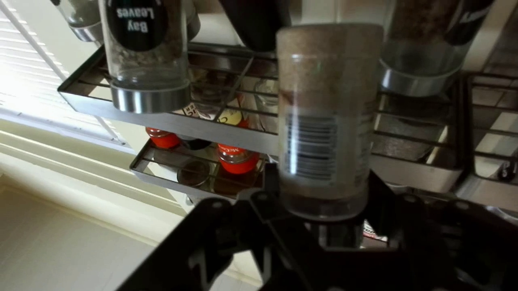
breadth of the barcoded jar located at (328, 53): 0.038 m.
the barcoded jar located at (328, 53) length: 0.079 m.
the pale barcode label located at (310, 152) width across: 0.021 m.
